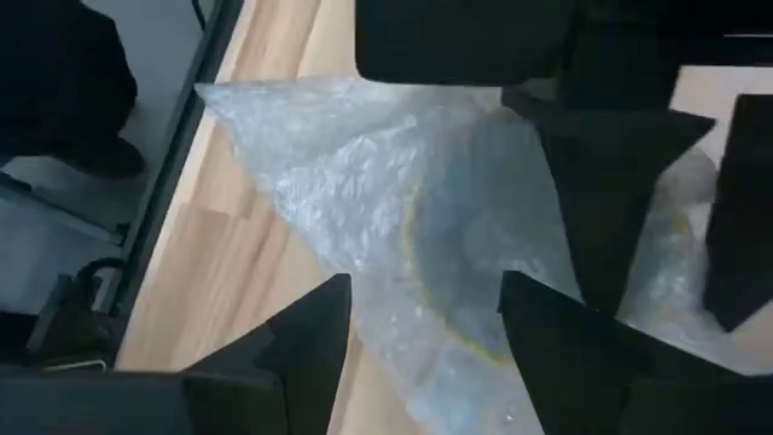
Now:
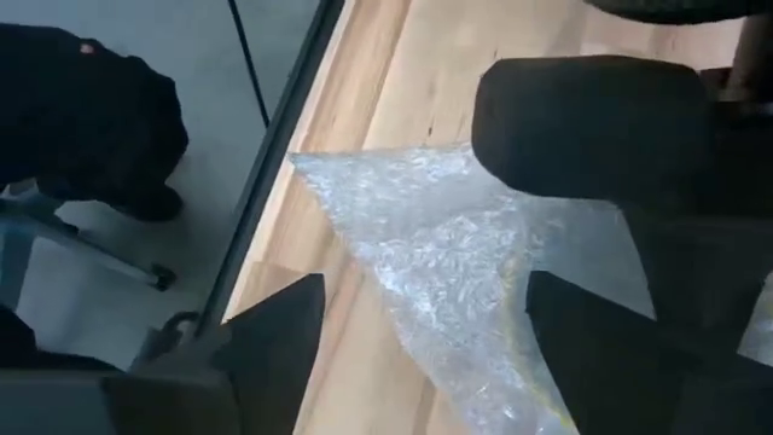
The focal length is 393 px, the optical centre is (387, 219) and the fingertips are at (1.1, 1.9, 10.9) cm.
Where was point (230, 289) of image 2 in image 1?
[156, 232]
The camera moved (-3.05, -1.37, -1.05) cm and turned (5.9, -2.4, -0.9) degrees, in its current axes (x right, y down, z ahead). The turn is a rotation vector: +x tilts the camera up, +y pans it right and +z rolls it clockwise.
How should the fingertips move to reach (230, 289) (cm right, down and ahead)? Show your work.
In image 1: (156, 232)
Lens distortion: small
Corrected for the turn = (156, 232) rotated by (-5.9, 2.4, 0.9) degrees = (175, 269)
Shift in x = 175 - 230 = -55 px
Pixels from centre = 175 - 387 = -212 px
Depth = (focal length * move right - pixels from centre * move ahead) / shift = (393 * (-3.05) - (-212) * (-1.05)) / (-55) = (-1198.65 - 222.6) / (-55) = -1421.25 / (-55) = 25.8 cm
Right of the camera = (x - centre x) * depth / focal length = (230 - 387) * 25.8 / 393 = -10.3 cm
Down from the camera = (y - centre y) * depth / focal length = (289 - 219) * 25.8 / 393 = 4.6 cm
Offset = (right, down, depth) - fingertips = (-10.3, 4.6, 25.8) - (1.1, 1.9, 10.9) = (-11.4, 2.7, 14.9) cm
Is that point where the fingertips would close? no
